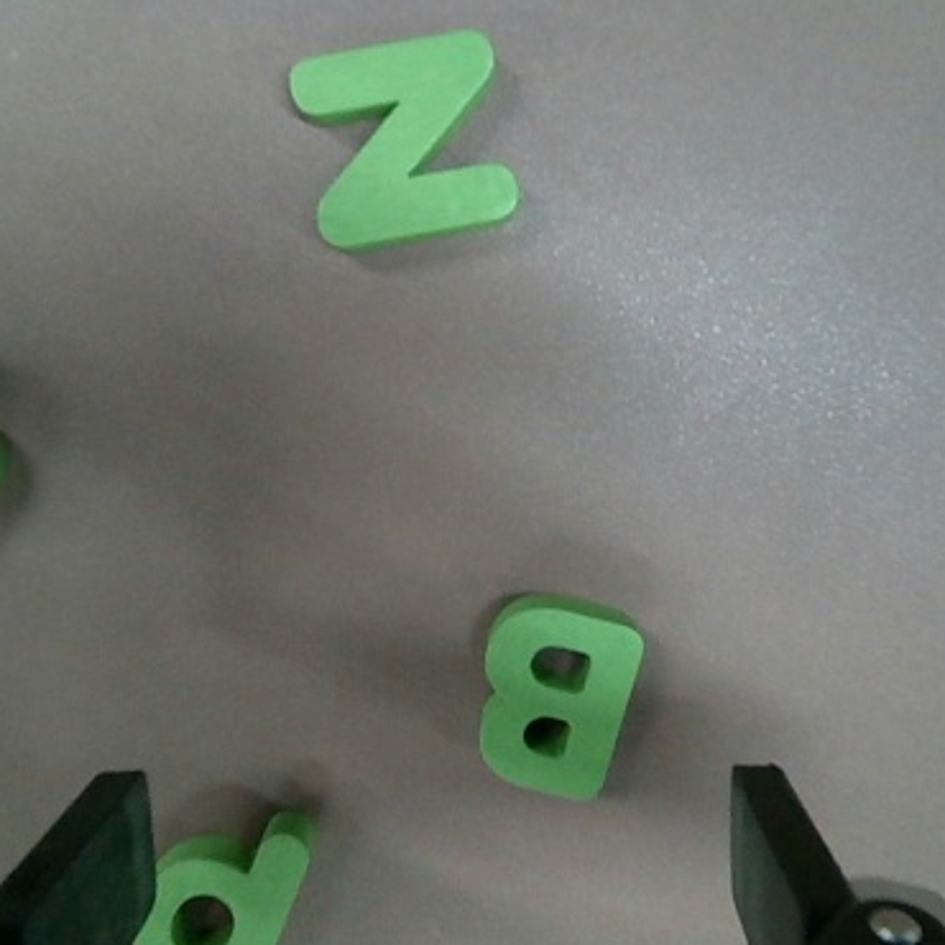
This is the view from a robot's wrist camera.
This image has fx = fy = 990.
If this image loads line by line from the bottom up, which of the green Z-shaped letter at (420, 85) or the small green letter at (563, 655) appears on screen first? the small green letter
If this shot were displayed mirrored, like a selfie preview, is the green Z-shaped letter at (420, 85) on the right or left of the small green letter at (563, 655)? right
